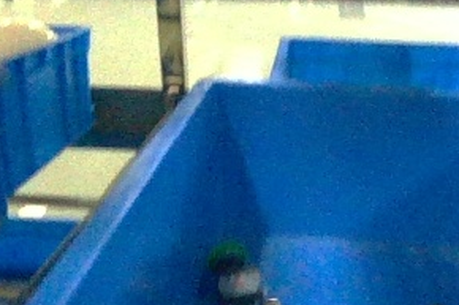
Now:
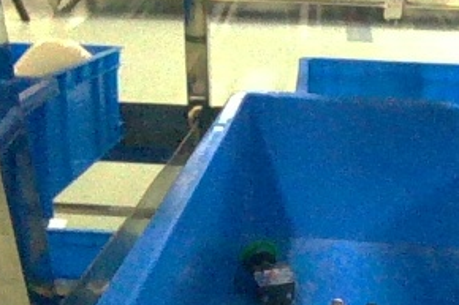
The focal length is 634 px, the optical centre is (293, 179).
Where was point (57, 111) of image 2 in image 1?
[15, 98]
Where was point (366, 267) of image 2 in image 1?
[344, 269]
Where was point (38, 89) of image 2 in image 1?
out of view
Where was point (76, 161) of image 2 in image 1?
[40, 151]
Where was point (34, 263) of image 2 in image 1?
out of view
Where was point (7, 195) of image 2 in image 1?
out of view
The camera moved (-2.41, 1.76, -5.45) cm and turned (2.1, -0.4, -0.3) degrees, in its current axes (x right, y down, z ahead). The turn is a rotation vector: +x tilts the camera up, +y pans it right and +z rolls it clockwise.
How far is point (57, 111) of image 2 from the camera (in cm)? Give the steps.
In image 1: (15, 98)
Lens distortion: small
With the camera's turn undone = (15, 98) rotated by (-2.1, 0.4, 0.3) degrees = (22, 120)
Shift in x = 22 − 57 = -35 px
Pixels from centre = 22 − 293 = -271 px
Depth = (focal length × move right − pixels from centre × move ahead) / shift = (634 × (-2.41) − (-271) × (-5.45)) / (-35) = (-1527.94 − 1476.95) / (-35) = -3004.89 / (-35) = 85.9 cm
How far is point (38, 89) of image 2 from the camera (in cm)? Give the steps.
In image 1: out of view, so can't triangulate
Depth by eye ≈ 66.6 cm
